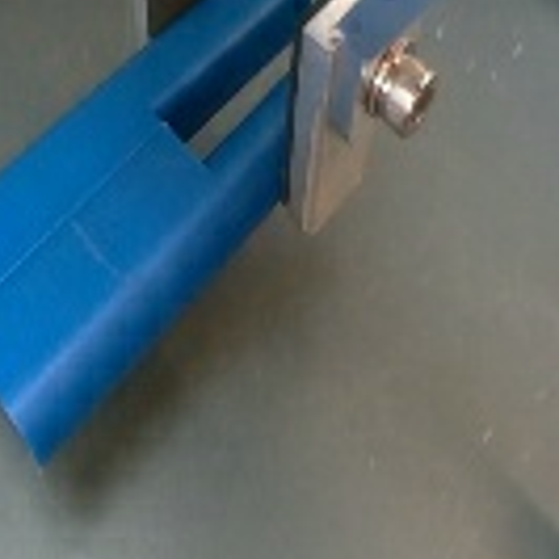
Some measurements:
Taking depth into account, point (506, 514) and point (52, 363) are 98mm apart.
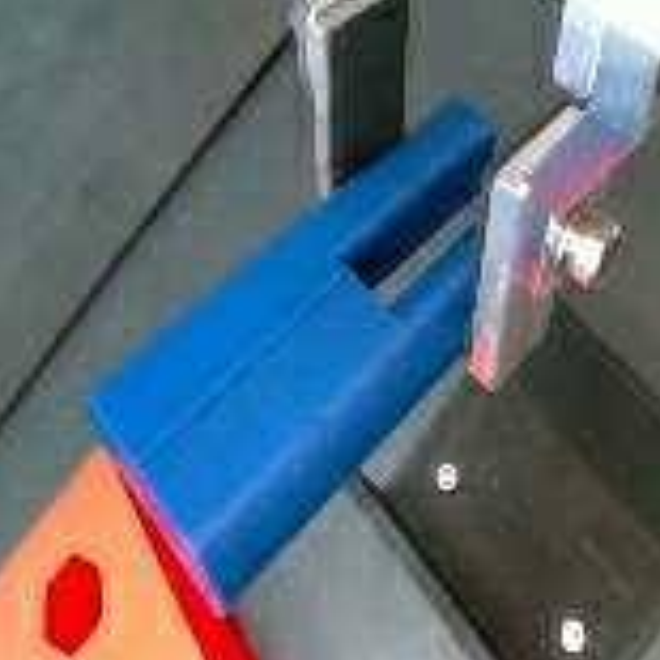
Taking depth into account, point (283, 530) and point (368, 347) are 31mm apart.
